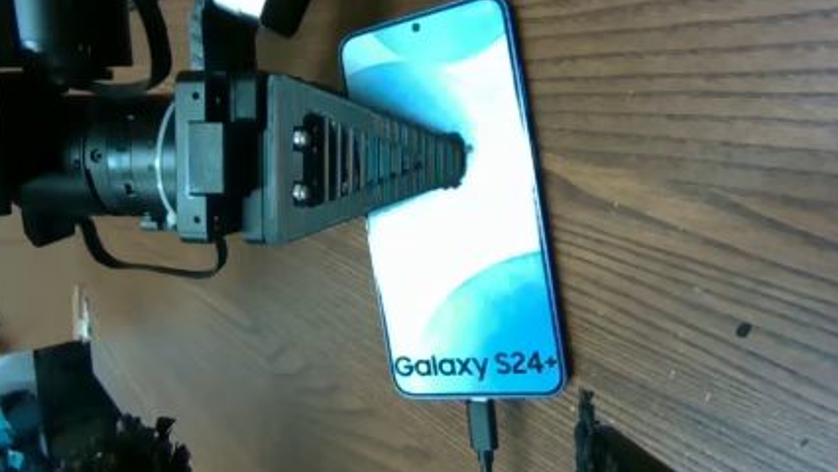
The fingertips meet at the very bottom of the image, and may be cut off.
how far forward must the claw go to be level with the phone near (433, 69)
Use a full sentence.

The approach depth from the fingertips to the phone near (433, 69) is about 19.5 cm.

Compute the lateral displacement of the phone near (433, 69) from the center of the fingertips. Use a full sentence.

For the fingers to line up with the phone near (433, 69), the hand should shift 2.2 cm right.

